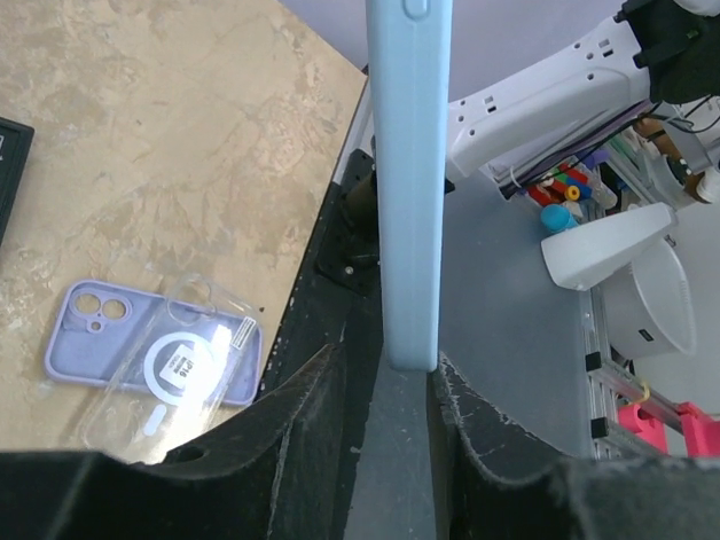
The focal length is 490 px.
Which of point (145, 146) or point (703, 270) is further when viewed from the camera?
point (703, 270)

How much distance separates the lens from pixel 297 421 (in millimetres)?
88

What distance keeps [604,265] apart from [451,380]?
30.43 inches

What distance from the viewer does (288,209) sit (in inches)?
21.25

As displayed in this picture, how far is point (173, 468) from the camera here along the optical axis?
6.6 centimetres

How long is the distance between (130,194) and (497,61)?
1.747ft

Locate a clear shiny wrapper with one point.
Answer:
(218, 339)

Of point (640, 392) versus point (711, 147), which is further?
point (640, 392)

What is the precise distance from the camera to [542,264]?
0.818 m

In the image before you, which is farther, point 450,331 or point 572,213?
point 572,213

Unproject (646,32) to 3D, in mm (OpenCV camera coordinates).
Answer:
(229, -190, 370)

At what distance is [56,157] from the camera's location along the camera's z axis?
0.417m

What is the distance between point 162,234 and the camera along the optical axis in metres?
0.444

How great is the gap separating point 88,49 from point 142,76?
0.046m

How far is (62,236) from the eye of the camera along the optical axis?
395 millimetres

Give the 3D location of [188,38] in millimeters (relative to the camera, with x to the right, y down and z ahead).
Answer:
(-184, -251, 553)

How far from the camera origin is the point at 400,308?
0.340ft

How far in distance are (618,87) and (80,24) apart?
484 millimetres
